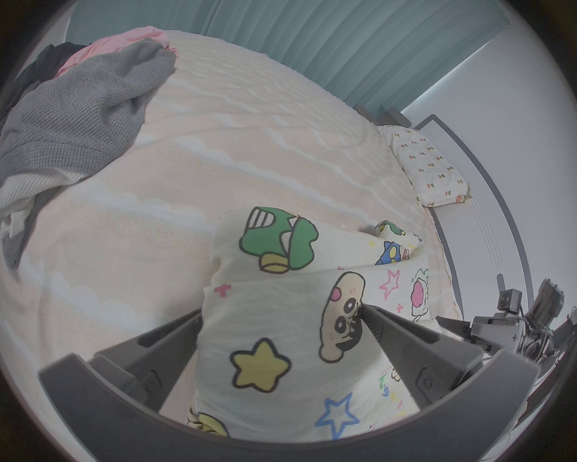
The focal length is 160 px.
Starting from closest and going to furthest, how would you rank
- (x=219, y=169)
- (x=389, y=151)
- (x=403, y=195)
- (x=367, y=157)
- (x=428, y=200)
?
(x=219, y=169)
(x=367, y=157)
(x=403, y=195)
(x=428, y=200)
(x=389, y=151)

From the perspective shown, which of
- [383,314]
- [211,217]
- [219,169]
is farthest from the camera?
[219,169]

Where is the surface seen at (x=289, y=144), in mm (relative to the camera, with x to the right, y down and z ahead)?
(3, -127, 211)

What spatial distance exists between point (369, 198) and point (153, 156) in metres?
0.33

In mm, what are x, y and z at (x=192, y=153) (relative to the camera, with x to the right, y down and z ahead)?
(-92, -76, 128)

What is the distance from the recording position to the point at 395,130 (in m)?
0.79

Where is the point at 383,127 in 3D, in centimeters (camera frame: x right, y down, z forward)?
(65.0, -70.9, 83.5)

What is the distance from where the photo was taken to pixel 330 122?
0.38m

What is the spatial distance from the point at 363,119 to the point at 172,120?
1067 millimetres

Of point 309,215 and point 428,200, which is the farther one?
point 428,200

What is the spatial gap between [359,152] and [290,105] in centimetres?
21.4

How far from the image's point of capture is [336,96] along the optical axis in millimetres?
1016

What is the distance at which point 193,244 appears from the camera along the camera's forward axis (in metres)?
0.10

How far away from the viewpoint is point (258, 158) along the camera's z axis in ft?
0.55

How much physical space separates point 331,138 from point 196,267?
34.7cm

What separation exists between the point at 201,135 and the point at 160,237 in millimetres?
120

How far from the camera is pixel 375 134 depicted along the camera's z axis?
2.329ft

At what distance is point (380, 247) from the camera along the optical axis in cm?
12.0

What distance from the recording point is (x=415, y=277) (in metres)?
0.12

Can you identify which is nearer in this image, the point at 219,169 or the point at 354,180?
the point at 219,169

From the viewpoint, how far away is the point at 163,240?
9.2cm

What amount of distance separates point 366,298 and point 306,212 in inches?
4.23

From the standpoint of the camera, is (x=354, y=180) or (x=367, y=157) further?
(x=367, y=157)
